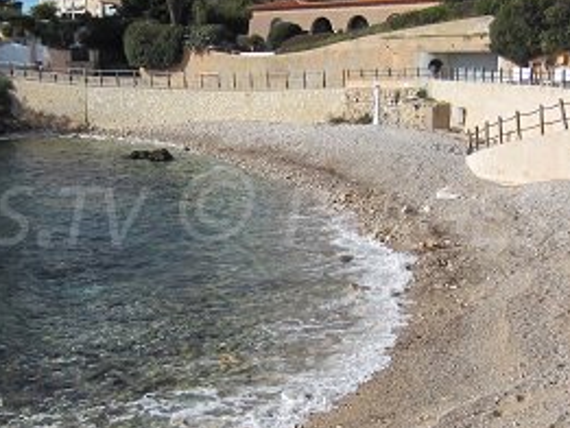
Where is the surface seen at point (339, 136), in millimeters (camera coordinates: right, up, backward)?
(2585, 3653, -43746)

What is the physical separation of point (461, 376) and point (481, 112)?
29457 mm

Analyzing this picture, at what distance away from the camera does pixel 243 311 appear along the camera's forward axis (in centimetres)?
1841

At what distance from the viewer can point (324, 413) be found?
13010mm

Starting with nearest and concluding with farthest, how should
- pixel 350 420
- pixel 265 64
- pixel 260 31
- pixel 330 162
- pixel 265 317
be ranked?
1. pixel 350 420
2. pixel 265 317
3. pixel 330 162
4. pixel 265 64
5. pixel 260 31

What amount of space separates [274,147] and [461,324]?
29356 millimetres

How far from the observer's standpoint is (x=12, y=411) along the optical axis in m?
13.6

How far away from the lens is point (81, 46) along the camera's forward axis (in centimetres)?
7606

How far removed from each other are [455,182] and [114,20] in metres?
52.0

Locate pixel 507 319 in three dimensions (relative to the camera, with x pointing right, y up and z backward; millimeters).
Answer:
(3909, -1863, -16083)

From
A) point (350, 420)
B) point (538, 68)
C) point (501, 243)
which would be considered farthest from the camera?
point (538, 68)

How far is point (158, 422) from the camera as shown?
13.0 metres

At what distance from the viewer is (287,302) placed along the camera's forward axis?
18908 millimetres

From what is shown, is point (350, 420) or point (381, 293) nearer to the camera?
point (350, 420)

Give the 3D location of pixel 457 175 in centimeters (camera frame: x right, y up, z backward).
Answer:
(597, 131, -3190)

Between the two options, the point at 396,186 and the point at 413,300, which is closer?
the point at 413,300

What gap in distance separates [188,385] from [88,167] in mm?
31174

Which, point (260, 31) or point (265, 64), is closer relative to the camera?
point (265, 64)

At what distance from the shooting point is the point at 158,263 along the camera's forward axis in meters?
23.1

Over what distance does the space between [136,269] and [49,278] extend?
210 cm

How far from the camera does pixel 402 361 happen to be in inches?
584

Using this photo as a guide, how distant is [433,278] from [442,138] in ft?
72.4

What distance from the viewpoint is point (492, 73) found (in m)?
50.0
